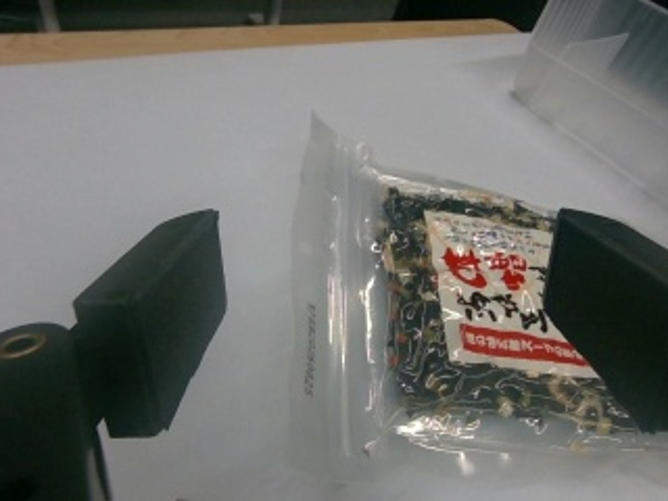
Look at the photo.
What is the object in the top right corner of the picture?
It is a translucent plastic container.
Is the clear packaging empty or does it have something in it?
It has something in it.
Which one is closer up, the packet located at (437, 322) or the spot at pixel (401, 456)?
spot at pixel (401, 456)
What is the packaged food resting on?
It is lying on a white surface.
